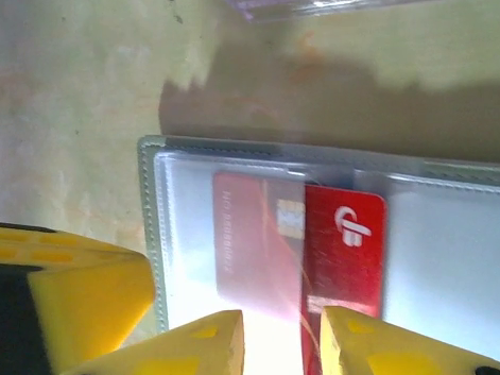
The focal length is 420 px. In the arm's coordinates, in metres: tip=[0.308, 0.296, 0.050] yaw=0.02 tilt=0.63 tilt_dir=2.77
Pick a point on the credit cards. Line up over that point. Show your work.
Credit cards: at (345, 249)
Where the gripper would land: (334, 281)
Offset right in the picture ≈ 0.003 m
Offset up in the picture ≈ 0.010 m
Picture right, in the arm's axes = (cos(yaw), sin(yaw)) = (cos(0.02), sin(0.02)) = (1.000, 0.020)
Picture up, in the arm's axes = (-sin(yaw), cos(yaw)) = (-0.020, 1.000)
Move = offset right · picture right + offset up · picture up = 0.003 · (1.000, 0.020) + 0.010 · (-0.020, 1.000) = (0.003, 0.010) m
New position = tip + move = (0.308, 0.296) + (0.003, 0.010) = (0.311, 0.306) m
Length of the move = √(0.003² + 0.010²) = 0.010 m
Lined up before moving (within 0.02 m)? 0.010 < 0.02, so yes
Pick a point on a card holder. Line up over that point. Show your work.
Card holder: at (495, 262)
Where the gripper would land: (334, 281)
Offset right in the picture ≈ 0.038 m
Offset up in the picture ≈ 0.012 m
Picture right, in the arm's axes = (cos(yaw), sin(yaw)) = (cos(0.02), sin(0.02)) = (1.000, 0.020)
Picture up, in the arm's axes = (-sin(yaw), cos(yaw)) = (-0.020, 1.000)
Move = offset right · picture right + offset up · picture up = 0.038 · (1.000, 0.020) + 0.012 · (-0.020, 1.000) = (0.038, 0.013) m
New position = tip + move = (0.308, 0.296) + (0.038, 0.013) = (0.346, 0.309) m
Length of the move = √(0.038² + 0.013²) = 0.040 m
Lined up before moving (within 0.02 m)? 0.040 ≥ 0.02, so no
